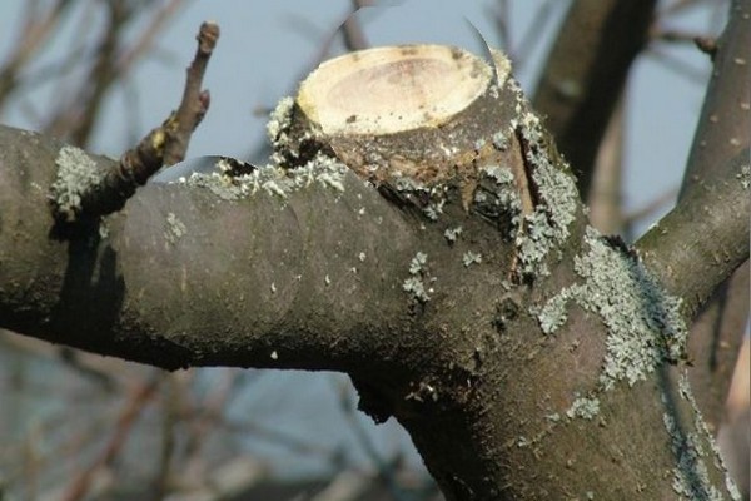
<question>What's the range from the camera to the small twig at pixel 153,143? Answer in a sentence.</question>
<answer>The depth is 25.3 in.</answer>
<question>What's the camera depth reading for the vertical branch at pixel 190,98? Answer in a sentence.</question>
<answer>I'd say 25.2 in.</answer>
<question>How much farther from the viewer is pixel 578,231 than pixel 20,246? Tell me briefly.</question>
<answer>Close to 7.6 in.</answer>
